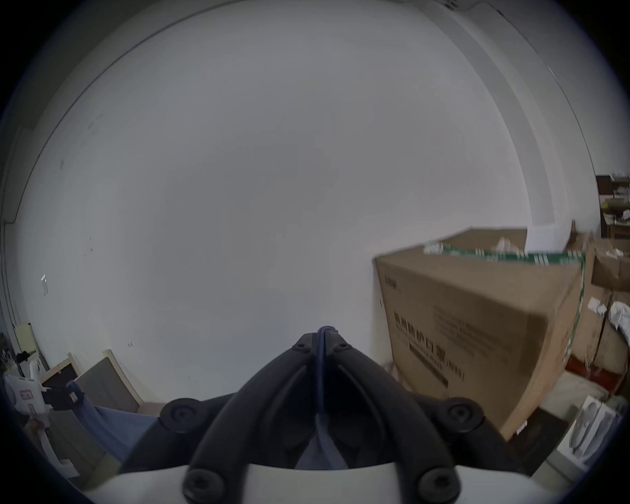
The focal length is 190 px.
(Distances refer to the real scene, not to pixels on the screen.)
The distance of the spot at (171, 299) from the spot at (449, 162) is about 133.7 cm.
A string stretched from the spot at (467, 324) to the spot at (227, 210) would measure 74.8 cm.
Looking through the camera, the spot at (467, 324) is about 25.7 cm away.
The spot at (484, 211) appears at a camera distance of 70.5 cm.
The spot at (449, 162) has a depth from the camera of 67.6 cm.
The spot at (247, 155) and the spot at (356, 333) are 80.1 cm apart.
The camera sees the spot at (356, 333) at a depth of 72.6 cm.
